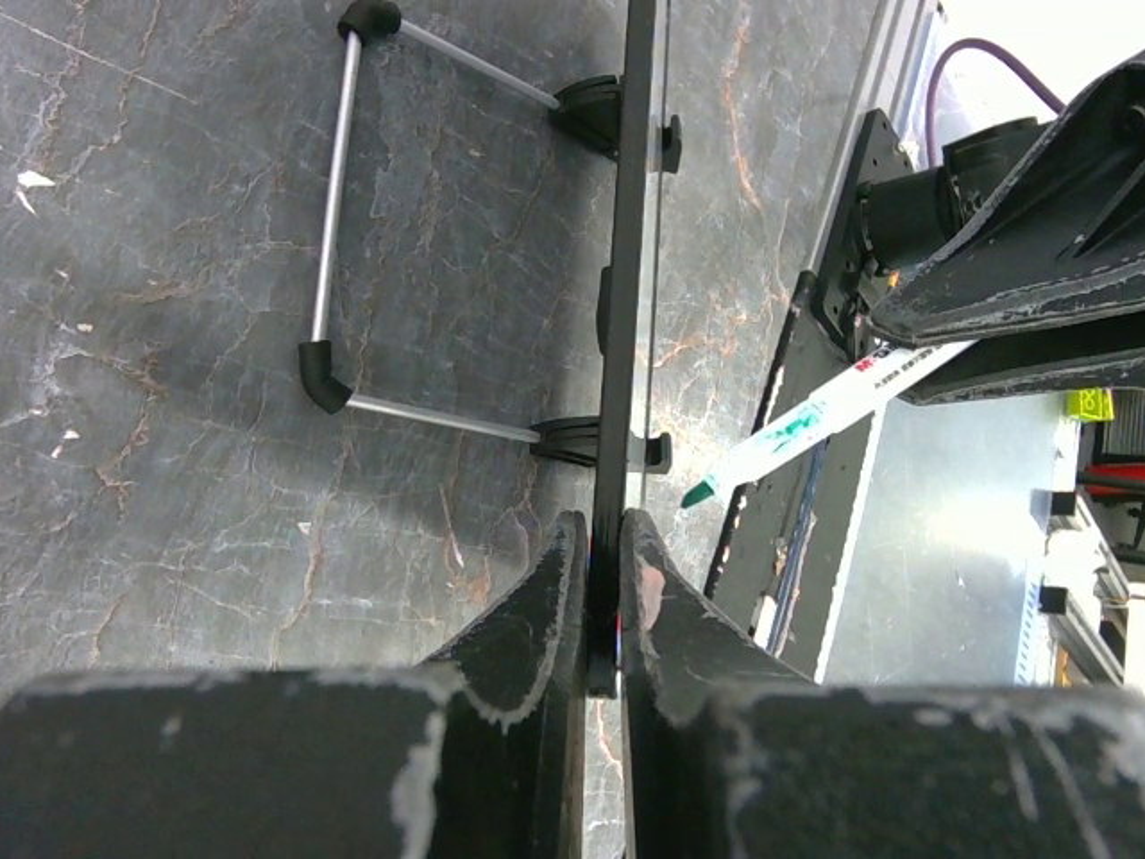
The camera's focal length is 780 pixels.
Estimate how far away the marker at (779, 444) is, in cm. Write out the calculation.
Real span ≈ 5.8 cm
Edges: (689, 507), (921, 348)
Apparent span = √((921 − 689)² + (507 − 348)²) = 281 px
Depth = focal length × real span / apparent span = 780 × 5.8 / 281 = 16.1 cm
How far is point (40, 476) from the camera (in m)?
0.213
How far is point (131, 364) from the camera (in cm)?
23.0
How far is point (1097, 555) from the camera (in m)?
0.835
